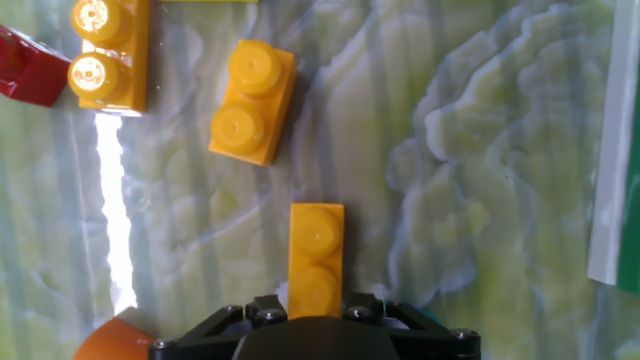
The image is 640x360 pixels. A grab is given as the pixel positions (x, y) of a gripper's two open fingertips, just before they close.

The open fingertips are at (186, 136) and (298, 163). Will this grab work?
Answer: Yes

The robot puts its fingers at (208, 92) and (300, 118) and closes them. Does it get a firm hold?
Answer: Yes

